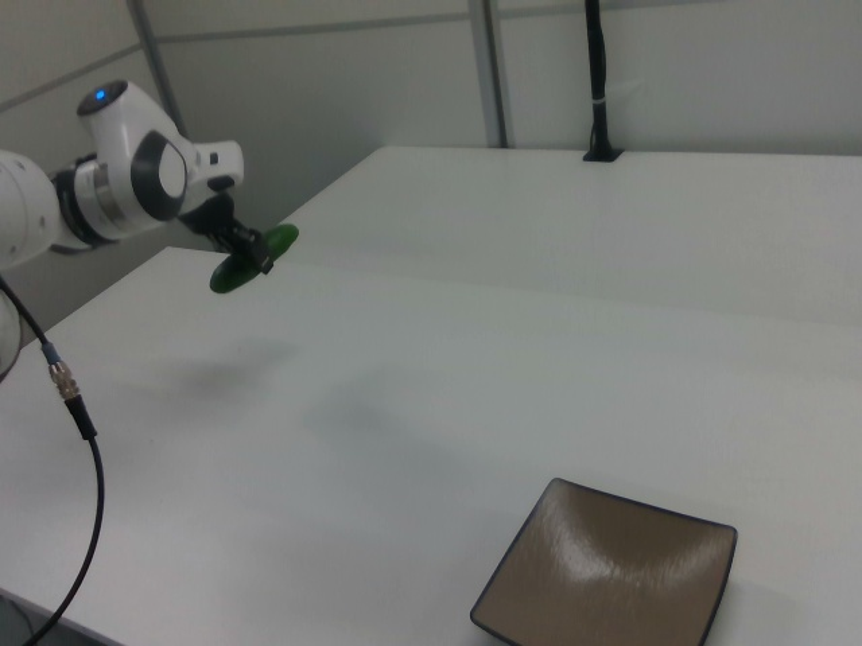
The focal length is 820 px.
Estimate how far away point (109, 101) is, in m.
0.944
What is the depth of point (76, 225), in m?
0.951
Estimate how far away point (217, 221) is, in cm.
111.3
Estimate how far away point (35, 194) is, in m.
0.727
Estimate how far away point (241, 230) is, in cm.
114.0
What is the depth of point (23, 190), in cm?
71.4
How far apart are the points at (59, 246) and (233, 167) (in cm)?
23.2
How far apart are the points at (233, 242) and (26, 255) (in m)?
0.444
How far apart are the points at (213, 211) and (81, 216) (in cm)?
19.5
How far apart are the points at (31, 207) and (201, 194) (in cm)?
35.4
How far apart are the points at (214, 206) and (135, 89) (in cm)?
18.8
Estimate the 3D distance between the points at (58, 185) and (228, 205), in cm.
23.1
